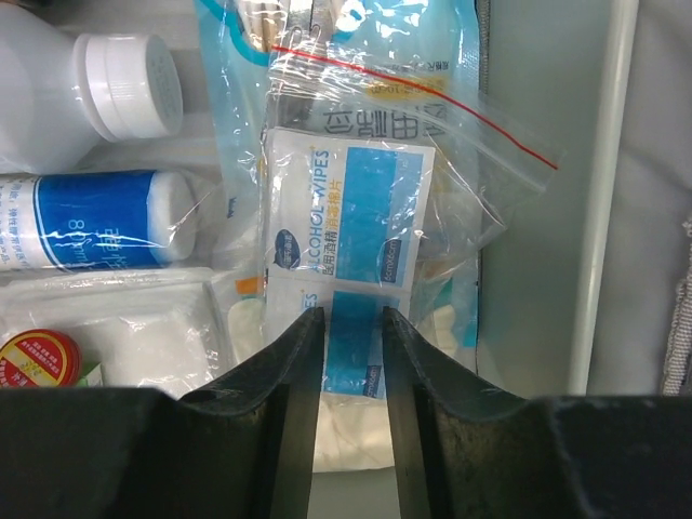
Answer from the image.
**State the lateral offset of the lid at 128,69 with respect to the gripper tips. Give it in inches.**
2.3 in to the left.

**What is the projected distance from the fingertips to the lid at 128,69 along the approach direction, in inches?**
1.2 in.

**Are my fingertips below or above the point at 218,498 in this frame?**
Above.

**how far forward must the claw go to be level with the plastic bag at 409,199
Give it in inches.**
0.7 in.

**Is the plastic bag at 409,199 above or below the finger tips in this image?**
Above.

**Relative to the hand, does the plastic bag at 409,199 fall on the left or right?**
Right.

